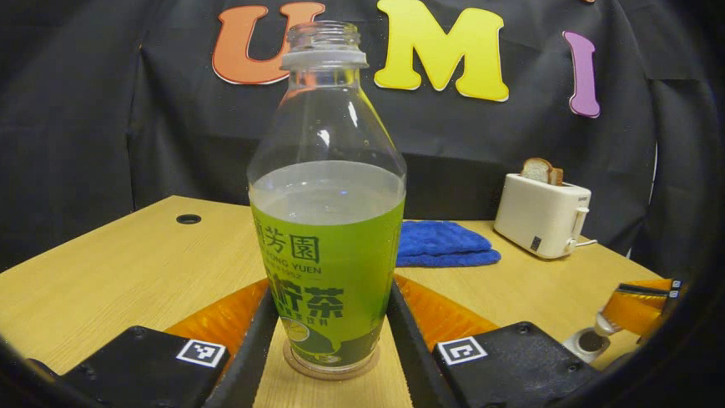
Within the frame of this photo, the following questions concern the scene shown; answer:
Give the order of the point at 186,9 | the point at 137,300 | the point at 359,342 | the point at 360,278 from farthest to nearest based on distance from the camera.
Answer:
the point at 186,9 > the point at 137,300 > the point at 359,342 > the point at 360,278

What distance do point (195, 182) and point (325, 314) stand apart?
62.2 cm

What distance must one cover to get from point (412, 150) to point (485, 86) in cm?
25.3

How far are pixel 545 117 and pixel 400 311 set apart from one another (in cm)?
70.1

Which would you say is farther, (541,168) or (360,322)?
(541,168)

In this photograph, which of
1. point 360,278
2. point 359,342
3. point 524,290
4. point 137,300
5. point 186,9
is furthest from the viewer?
point 186,9

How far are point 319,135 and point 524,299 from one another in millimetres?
358

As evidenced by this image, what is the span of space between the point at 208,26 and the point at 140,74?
248 millimetres

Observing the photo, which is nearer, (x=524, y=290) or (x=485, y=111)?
(x=524, y=290)

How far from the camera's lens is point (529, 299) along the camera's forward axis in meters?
0.29

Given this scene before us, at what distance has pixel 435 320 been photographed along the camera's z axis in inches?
4.08

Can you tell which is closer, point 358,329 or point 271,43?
point 358,329

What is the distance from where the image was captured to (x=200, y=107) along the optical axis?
507 millimetres

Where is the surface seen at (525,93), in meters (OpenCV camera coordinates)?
(0.420, -0.289, 0.522)

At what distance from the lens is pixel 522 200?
44.9cm

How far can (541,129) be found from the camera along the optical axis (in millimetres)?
555

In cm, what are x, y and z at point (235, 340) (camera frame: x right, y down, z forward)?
(-4.7, 6.3, 8.3)

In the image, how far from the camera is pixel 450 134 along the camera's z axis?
0.54 m

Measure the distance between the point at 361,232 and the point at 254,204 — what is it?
1.56 inches

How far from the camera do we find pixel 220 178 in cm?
57.1

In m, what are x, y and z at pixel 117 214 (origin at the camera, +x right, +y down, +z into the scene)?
(-0.667, 0.064, 0.503)

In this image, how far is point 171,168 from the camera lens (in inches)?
21.69

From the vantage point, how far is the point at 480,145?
55.5cm
